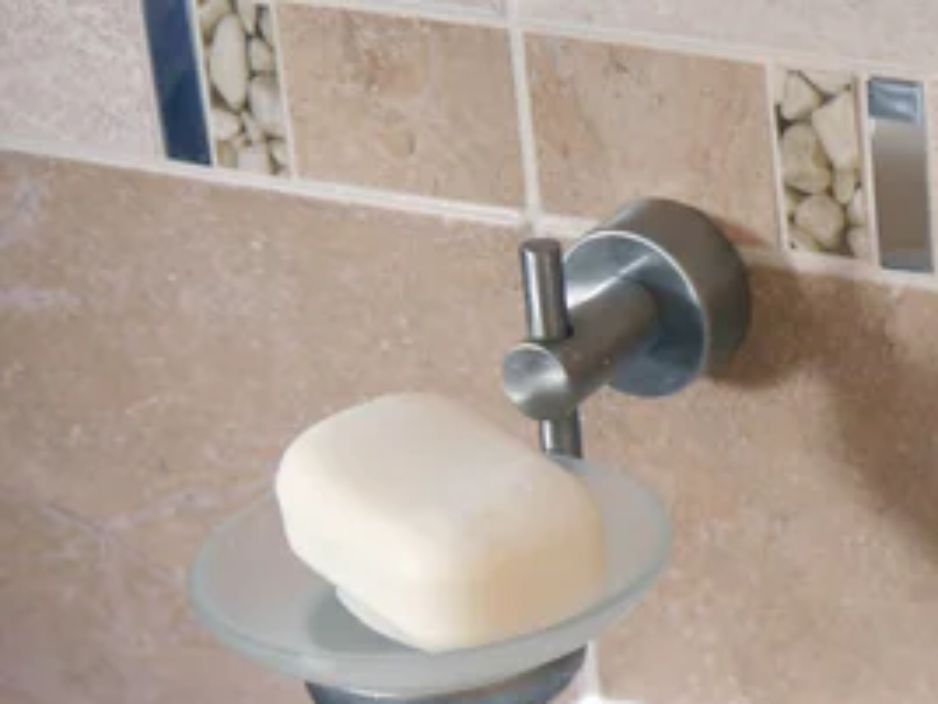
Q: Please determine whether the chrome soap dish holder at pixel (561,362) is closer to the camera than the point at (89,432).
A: Yes
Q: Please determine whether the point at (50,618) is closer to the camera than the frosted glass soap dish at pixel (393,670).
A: No
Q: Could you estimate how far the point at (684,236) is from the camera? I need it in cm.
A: 96.9 cm
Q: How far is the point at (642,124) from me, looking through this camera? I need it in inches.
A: 38.3 in
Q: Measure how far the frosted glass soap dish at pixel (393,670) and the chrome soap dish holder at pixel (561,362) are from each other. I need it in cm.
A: 8.6 cm
